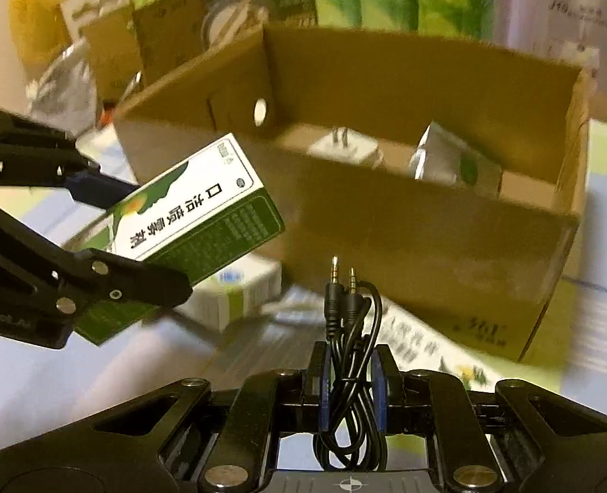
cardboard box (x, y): (408,235)
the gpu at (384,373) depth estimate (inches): no gpu visible
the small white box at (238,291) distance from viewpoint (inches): 10.5
